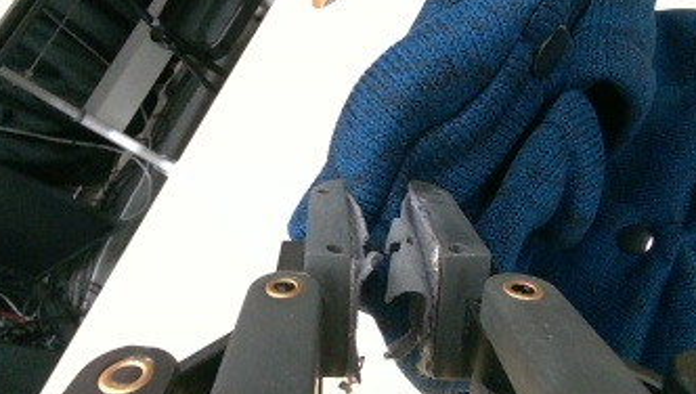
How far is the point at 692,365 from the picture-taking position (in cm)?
6.0

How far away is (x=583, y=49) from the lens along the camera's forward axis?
0.11 m

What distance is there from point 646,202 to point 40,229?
6.152 feet

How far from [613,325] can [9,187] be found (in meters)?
1.72

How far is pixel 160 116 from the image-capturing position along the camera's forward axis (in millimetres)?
2042

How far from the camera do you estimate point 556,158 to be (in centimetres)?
11.1

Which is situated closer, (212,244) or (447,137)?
(447,137)

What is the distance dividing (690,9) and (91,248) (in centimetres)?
196.1

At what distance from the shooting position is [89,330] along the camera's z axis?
0.42 meters

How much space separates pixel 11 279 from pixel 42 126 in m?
0.61

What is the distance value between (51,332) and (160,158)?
71.1cm

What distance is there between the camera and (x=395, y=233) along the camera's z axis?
0.11m

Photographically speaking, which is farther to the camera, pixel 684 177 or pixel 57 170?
pixel 57 170

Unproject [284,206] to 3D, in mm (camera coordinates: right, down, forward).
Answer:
(-48, 7, 340)

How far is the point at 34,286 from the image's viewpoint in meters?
1.78

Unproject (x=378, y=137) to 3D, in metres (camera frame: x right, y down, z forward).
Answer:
(0.007, -0.014, 0.106)

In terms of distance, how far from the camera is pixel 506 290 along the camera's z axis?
7.3 cm

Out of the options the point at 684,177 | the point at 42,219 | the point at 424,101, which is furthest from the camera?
the point at 42,219

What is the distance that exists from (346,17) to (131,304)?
12.60 inches

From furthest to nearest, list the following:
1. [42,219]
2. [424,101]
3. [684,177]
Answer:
[42,219] → [684,177] → [424,101]

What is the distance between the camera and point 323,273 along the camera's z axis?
0.08 m

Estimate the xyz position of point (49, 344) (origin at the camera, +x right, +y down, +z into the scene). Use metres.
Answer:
(-0.986, 0.488, 1.467)

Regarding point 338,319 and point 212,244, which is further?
point 212,244
